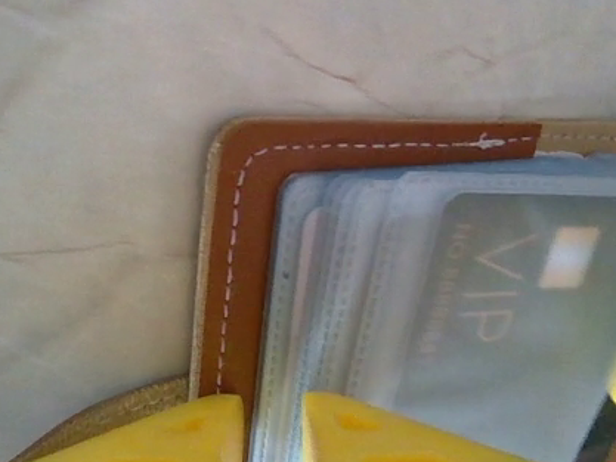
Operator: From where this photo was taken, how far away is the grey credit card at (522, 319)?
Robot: From the lens, the grey credit card at (522, 319) is about 10.1 centimeters away.
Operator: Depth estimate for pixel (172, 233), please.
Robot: Pixel (172, 233) sits 7.9 centimeters from the camera.
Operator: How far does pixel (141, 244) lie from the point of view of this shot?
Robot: The depth of pixel (141, 244) is 7.7 centimeters.
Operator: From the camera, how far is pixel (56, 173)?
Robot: Pixel (56, 173) has a depth from the camera of 6.8 centimeters.
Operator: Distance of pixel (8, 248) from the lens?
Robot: The depth of pixel (8, 248) is 6.9 centimeters.
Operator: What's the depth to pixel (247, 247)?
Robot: Seen from the camera, pixel (247, 247) lies at a depth of 8.1 centimeters.
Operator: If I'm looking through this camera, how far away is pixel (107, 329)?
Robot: In this image, the depth of pixel (107, 329) is roughly 8.0 centimeters.
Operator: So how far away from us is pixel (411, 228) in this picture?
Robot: Relative to the camera, pixel (411, 228) sits at a depth of 8.5 centimeters.
